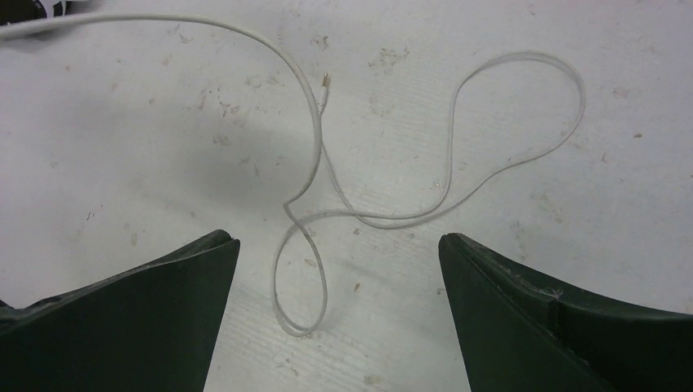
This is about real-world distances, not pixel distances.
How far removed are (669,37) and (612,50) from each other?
0.04 metres

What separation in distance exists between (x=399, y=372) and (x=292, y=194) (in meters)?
0.16

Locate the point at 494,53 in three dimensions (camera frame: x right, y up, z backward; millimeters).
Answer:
(127, 121, -299)

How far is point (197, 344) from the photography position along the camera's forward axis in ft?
0.36

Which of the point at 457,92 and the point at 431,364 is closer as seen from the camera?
the point at 431,364

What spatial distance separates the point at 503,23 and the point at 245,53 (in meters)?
0.24

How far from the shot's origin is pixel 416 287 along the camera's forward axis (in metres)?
0.26

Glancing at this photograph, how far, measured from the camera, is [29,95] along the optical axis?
41.0 cm

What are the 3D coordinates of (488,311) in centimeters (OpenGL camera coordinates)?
(4.1, -3.3, -10.1)

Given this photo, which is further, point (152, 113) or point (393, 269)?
point (152, 113)

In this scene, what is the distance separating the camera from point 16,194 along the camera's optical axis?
375 millimetres

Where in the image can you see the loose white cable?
[317, 122]

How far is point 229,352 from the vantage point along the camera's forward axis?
0.923ft

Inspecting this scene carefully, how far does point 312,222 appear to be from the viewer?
0.968 ft

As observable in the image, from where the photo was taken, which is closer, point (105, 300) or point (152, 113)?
point (105, 300)

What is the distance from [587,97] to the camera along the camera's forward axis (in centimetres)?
27.3

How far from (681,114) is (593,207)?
95 mm

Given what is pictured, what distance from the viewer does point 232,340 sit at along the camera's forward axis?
283 mm
